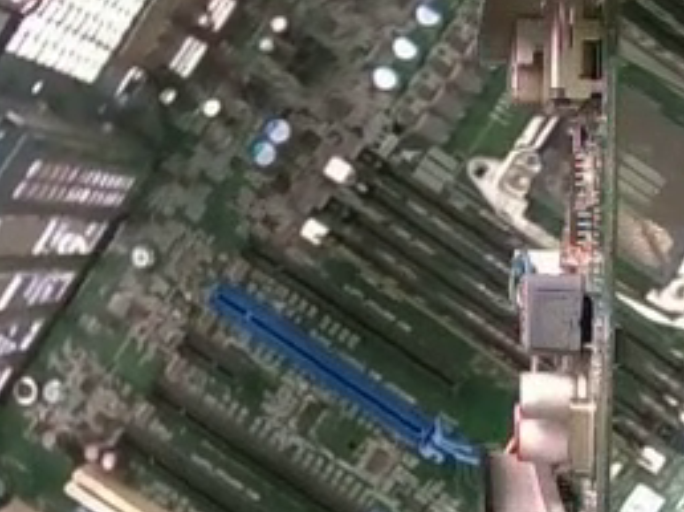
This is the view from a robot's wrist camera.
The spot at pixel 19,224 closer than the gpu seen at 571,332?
no
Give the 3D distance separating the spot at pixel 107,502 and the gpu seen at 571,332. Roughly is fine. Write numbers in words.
two hundred seventy-one millimetres
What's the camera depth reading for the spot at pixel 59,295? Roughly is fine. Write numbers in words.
three hundred seventy-seven millimetres
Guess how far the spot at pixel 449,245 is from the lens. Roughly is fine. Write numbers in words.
three hundred sixty-seven millimetres
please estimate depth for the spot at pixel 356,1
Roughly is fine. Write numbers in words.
three hundred seventy-one millimetres
